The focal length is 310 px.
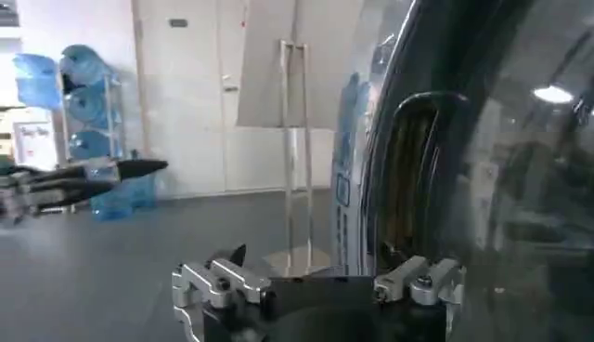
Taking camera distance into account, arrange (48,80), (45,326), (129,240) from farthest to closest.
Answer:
(48,80), (129,240), (45,326)

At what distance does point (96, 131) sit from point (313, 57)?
7.750ft

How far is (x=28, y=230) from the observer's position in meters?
2.277

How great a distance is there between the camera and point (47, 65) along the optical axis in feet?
8.757

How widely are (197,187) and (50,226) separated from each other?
1.304 m

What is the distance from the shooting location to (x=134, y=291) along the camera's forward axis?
1.354 metres

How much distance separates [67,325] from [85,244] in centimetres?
102.9

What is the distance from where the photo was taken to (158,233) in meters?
2.162

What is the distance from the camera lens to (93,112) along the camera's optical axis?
9.104ft

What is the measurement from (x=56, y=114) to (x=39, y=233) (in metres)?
1.096

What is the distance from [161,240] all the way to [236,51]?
219.8cm

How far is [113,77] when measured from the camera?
10.031ft

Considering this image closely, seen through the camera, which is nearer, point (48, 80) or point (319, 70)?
point (319, 70)

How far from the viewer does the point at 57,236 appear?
2.143 meters

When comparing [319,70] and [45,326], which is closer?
[45,326]

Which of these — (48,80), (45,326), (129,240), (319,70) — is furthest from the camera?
(48,80)

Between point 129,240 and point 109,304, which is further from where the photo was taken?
point 129,240

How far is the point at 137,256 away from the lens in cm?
176.1

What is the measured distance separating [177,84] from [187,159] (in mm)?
795

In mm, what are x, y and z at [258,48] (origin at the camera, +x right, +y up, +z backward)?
(-179, 545, -1305)

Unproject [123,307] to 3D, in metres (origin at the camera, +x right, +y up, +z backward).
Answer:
(-0.716, -0.525, -1.234)

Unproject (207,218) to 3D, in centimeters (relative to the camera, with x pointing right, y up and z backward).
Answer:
(-76.0, -33.9, -250.9)

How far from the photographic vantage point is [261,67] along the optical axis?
1.338 m
